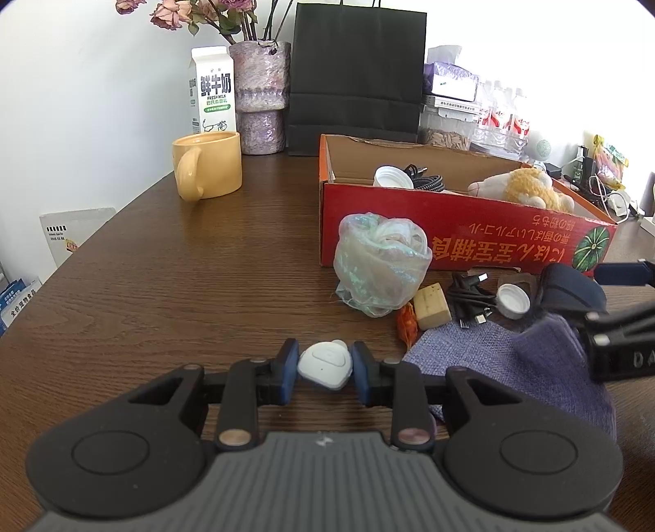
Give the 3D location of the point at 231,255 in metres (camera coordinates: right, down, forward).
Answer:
(-0.083, -0.016, 0.262)

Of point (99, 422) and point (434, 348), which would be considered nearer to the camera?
point (99, 422)

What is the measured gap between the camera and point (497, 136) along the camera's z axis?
0.590m

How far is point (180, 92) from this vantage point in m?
0.585

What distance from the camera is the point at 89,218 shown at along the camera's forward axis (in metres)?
0.767

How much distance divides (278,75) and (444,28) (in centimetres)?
40.6

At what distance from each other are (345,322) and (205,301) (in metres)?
0.101

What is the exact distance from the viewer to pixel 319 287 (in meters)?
0.229

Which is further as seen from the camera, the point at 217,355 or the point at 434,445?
the point at 217,355

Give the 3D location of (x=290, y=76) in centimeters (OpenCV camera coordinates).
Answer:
(-7.0, -39.0, 51.3)

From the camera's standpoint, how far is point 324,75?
49.4cm

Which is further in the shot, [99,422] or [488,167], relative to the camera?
[488,167]

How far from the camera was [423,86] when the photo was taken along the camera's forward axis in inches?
19.63

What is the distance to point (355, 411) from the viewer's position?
144mm

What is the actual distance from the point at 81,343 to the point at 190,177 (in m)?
0.218

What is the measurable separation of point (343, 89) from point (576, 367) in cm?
56.8

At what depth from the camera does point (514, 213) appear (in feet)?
0.698

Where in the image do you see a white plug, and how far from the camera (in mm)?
[325, 365], 136 mm
